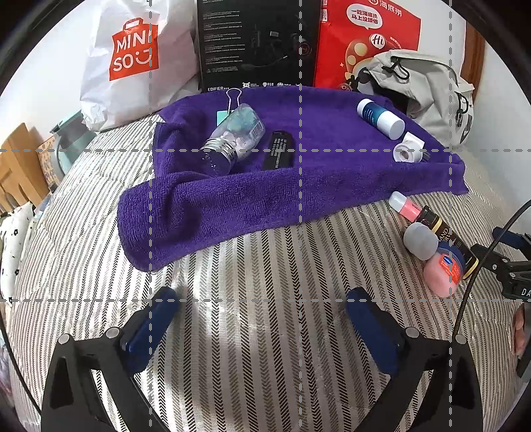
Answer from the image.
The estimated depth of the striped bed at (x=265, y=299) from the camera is 0.110 m.
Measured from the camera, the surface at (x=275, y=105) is 0.250 m away.
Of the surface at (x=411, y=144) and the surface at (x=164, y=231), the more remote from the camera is the surface at (x=411, y=144).
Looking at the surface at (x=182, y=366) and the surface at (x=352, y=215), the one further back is the surface at (x=352, y=215).
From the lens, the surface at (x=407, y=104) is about 0.253 m away.
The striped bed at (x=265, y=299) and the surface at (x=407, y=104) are 0.410 m apart.
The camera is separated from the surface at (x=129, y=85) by 0.205 m.
